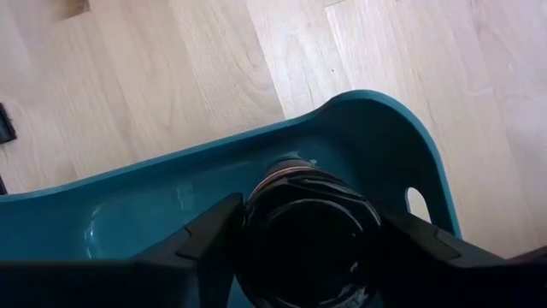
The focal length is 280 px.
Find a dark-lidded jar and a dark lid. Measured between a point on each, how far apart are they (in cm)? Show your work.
Dark-lidded jar: pixel (308, 230), depth: about 7.7 cm
Dark lid: pixel (308, 213), depth: about 7.7 cm
Offset across the image: about 0.5 cm
Depth offset = 7.7 - 7.7 = 0.0 cm
Total distance = sqrt(offset across the image^2 + depth offset^2) = sqrt(0.5^2 + 0.0^2) = 0.5 cm
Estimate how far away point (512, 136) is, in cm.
18.6
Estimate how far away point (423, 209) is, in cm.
18.7
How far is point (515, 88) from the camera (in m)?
0.184
